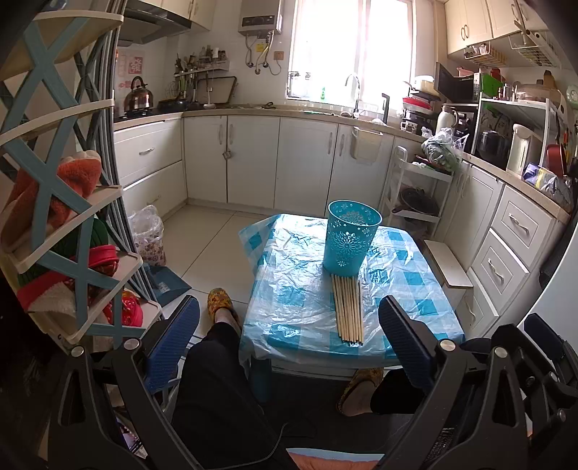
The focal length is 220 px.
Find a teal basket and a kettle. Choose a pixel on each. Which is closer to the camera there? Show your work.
Teal basket: at (358, 232), depth: about 45.5 cm
Kettle: at (139, 98), depth: about 108.0 cm
Comparison: 45.5 < 108.0
Answer: teal basket
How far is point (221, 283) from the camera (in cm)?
105.6
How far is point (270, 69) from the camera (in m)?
1.527
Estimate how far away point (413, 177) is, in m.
1.243
